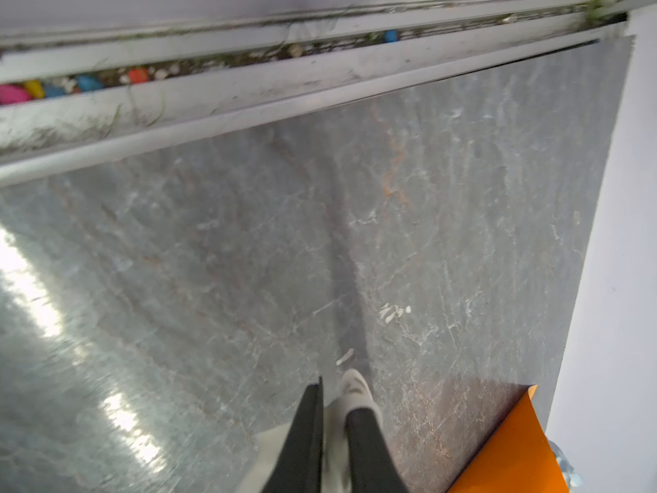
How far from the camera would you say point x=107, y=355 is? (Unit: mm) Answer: ~133 mm
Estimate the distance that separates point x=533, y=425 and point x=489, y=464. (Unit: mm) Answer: ~87 mm
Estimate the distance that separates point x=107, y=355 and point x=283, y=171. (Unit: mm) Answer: ~121 mm
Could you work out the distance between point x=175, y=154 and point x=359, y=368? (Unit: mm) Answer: ~197 mm
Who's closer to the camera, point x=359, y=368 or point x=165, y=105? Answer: point x=165, y=105
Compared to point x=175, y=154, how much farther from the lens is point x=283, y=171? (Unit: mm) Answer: ~28 mm
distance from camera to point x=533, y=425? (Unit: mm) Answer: ~421 mm
